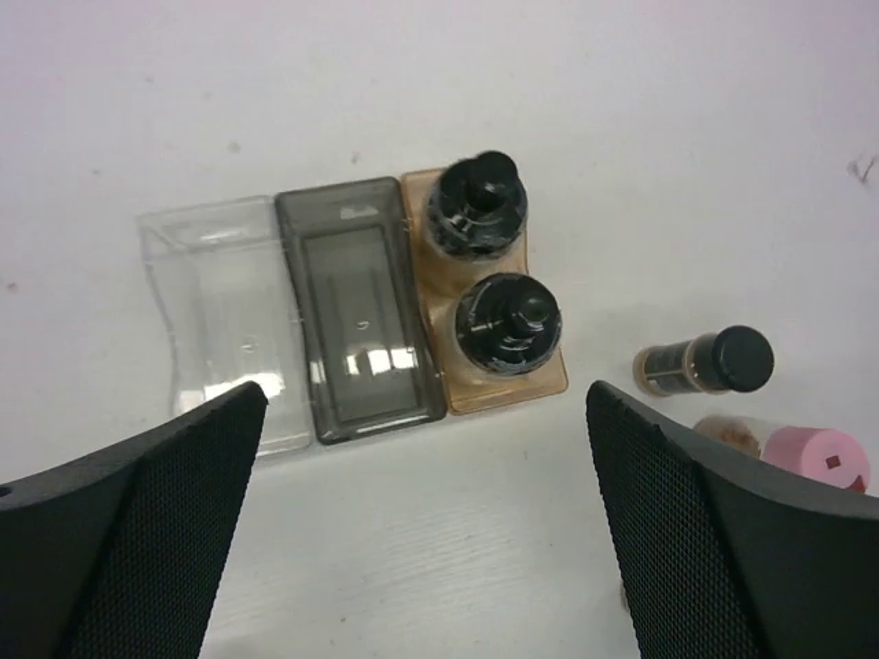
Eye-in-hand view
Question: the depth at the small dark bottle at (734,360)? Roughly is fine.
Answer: Approx. 13 in.

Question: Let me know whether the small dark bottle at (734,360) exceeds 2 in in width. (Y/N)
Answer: N.

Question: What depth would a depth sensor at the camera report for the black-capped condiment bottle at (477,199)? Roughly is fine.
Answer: Approx. 11 in.

